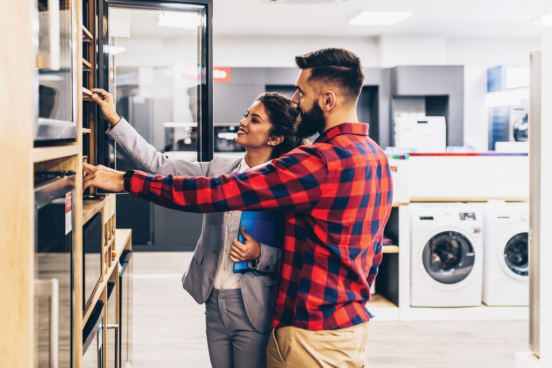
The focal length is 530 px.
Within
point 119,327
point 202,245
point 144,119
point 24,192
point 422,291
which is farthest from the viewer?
point 144,119

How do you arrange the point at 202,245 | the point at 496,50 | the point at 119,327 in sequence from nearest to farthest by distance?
the point at 202,245 → the point at 119,327 → the point at 496,50

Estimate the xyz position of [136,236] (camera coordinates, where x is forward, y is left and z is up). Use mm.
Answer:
(6742, 1778, -667)

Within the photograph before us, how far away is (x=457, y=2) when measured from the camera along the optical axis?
5941 mm

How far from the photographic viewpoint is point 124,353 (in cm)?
265

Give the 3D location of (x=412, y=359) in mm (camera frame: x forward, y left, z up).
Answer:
(3381, -871, -1124)

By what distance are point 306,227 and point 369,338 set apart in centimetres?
261

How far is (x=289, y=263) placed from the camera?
1475mm

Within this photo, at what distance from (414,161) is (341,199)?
3292 millimetres

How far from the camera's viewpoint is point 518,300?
4.32 m

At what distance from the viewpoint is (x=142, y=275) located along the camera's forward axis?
5512 mm

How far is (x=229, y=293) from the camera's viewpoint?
5.64 ft

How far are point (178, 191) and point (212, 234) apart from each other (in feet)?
1.49

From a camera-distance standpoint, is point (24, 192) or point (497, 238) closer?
point (24, 192)

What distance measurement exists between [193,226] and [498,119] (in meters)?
4.75

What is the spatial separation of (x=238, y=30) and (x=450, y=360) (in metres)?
5.44

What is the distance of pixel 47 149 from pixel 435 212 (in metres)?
3.73

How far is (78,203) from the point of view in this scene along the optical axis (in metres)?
1.29

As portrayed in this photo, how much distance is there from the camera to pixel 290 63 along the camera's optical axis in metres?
7.90

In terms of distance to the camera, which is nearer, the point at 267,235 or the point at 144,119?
the point at 267,235

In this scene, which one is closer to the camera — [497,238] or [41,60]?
[41,60]

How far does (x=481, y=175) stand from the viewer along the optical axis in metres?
4.58

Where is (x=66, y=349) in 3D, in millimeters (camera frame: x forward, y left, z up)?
(1228, 488, -386)
